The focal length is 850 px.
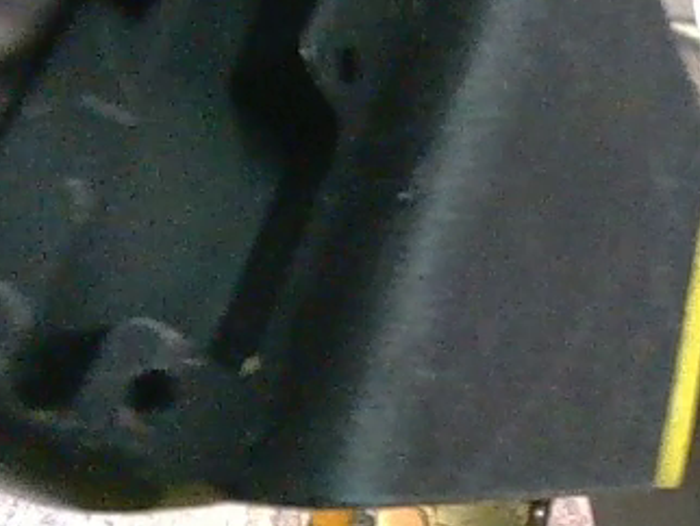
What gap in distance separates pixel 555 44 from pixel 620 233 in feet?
0.051

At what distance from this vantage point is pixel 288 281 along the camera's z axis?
0.053 metres

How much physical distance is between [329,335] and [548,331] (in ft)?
0.056

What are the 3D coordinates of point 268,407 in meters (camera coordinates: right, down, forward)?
(-0.005, 0.008, 0.050)

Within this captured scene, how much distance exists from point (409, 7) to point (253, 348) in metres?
0.027

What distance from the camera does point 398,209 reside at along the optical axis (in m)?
0.054

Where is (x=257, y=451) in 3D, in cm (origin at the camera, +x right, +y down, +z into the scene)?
(-0.5, 1.1, 4.9)

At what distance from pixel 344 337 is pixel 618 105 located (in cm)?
3.3

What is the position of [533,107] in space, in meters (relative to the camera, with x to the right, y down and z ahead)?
(0.013, -0.011, 0.061)

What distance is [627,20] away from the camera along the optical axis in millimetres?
70

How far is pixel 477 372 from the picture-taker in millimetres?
53

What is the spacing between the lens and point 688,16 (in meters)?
0.088

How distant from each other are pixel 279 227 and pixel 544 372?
0.068ft

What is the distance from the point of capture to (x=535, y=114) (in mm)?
61

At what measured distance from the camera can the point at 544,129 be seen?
0.061 m

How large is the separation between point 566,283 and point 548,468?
0.044 ft

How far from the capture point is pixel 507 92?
59 millimetres

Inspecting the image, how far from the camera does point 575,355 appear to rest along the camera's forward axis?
0.199 feet
